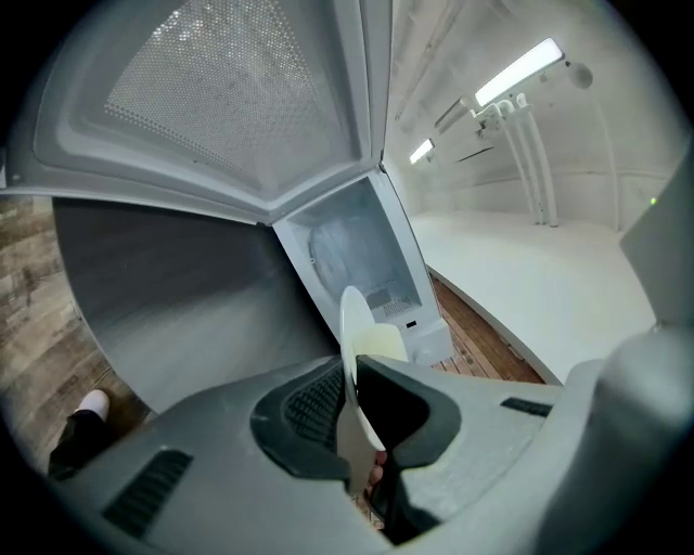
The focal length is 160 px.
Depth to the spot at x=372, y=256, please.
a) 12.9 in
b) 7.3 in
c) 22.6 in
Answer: c
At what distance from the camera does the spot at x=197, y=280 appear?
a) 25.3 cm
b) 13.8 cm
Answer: b
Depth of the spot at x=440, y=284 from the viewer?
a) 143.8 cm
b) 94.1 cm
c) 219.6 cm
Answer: a
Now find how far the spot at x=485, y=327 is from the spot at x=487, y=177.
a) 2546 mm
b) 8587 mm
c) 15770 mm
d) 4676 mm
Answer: a
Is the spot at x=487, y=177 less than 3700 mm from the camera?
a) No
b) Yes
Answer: b
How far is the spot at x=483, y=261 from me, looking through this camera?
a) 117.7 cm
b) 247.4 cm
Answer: a
